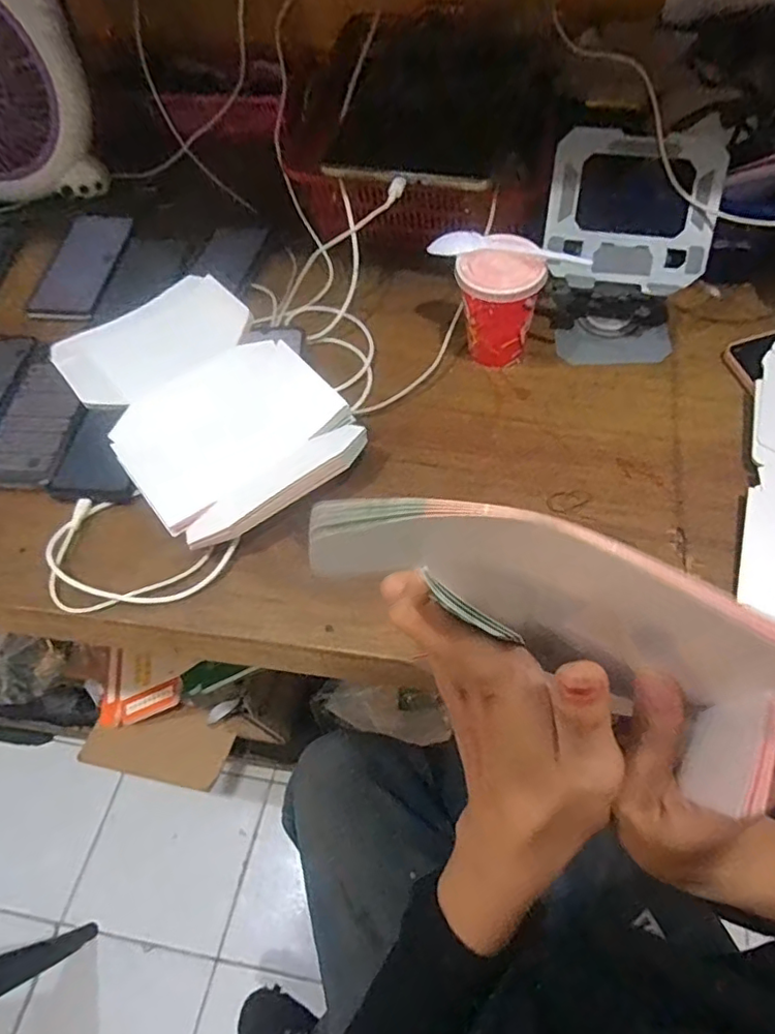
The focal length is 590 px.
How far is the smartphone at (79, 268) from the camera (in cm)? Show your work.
Opposite edges: (109, 216), (53, 320)
Real size parallel to the image plane ≈ 12.8 cm
Apparent size = √((109 − 53)² + (320 − 216)²) = 118 px
Distance = focal length × real size / apparent size = 590 × 12.8 / 118 = 64.0 cm
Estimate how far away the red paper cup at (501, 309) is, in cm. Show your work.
Opposite edges: (501, 234), (501, 369)
Real size parallel to the image plane ≈ 12.5 cm
Apparent size = 369 − 234 = 135 px
Distance = focal length × real size / apparent size = 590 × 12.5 / 135 = 54.6 cm
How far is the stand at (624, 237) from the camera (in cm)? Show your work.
Opposite edges: (616, 128), (616, 365)
Real size parallel to the image plane ≈ 22.1 cm
Apparent size = 365 − 128 = 237 px
Distance = focal length × real size / apparent size = 590 × 22.1 / 237 = 55.0 cm
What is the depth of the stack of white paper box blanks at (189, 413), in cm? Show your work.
Opposite edges: (148, 302), (286, 508)
Real size parallel to the image plane ≈ 22.4 cm
Apparent size = √((286 − 148)² + (508 − 302)²) = 248 px
Distance = focal length × real size / apparent size = 590 × 22.4 / 248 = 53.3 cm
